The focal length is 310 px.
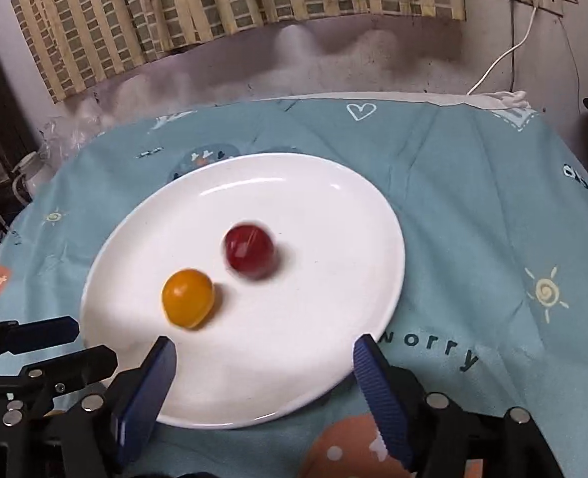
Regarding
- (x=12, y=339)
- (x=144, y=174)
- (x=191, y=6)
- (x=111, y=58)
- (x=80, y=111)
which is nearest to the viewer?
(x=12, y=339)

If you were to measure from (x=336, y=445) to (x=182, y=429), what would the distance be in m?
0.097

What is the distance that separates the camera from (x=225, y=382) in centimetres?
17.6

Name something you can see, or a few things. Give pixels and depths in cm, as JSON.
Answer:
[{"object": "red fruit", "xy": [249, 245], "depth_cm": 20.9}, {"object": "white plate", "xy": [321, 360], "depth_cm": 17.1}, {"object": "yellow-orange fruit", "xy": [188, 297], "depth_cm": 19.8}]

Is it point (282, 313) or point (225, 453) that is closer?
point (225, 453)

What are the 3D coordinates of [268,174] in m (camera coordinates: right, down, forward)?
(-0.025, -0.064, 0.300)

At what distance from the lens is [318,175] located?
27.6 cm

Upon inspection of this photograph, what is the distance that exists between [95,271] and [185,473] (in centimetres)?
18.7

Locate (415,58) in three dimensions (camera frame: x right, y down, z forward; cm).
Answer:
(36.9, -53.8, 75.3)

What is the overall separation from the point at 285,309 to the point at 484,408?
0.484 ft

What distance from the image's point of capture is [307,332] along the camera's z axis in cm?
19.3

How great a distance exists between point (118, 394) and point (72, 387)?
70 millimetres

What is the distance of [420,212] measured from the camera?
0.799 feet

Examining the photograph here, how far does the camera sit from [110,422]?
6.0 cm

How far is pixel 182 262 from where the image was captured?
0.256 meters

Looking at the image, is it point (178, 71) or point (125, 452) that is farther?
point (178, 71)

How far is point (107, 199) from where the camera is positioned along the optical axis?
1.196 feet

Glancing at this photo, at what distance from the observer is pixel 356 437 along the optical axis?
0.144 m
